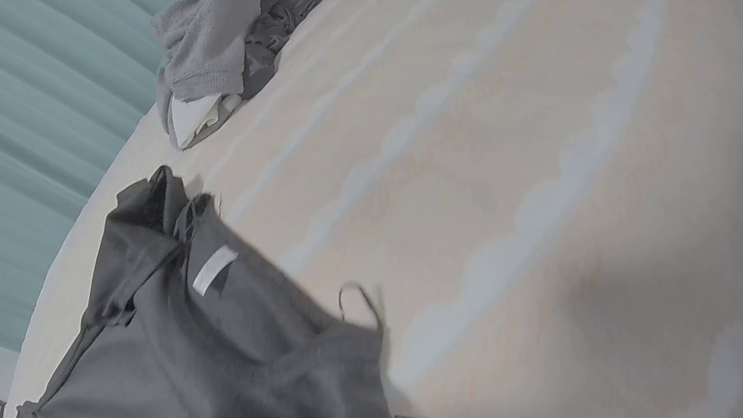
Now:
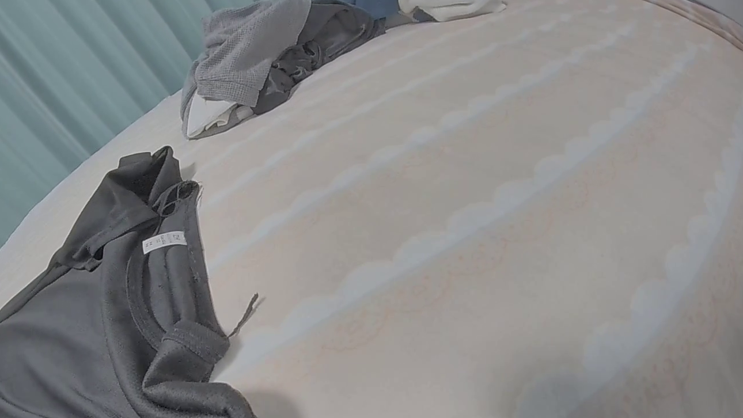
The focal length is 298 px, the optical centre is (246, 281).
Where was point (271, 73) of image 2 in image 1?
[248, 50]
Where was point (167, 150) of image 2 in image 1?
[165, 170]
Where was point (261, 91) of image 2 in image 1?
[244, 73]
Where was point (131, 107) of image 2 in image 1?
[111, 139]
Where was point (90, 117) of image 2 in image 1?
[74, 162]
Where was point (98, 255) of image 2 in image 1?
[130, 306]
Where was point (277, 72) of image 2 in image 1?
[254, 47]
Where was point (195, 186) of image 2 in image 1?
[209, 198]
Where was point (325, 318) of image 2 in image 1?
[459, 333]
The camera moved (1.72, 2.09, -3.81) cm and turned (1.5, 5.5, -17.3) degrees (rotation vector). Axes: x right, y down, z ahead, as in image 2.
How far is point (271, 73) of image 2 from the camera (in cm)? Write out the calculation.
In image 1: (248, 50)
Lens distortion: too large to triangulate
Estimated depth ≈ 31.0 cm
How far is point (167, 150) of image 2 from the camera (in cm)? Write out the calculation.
In image 1: (165, 170)
Lens distortion: too large to triangulate
Estimated depth ≈ 30.0 cm
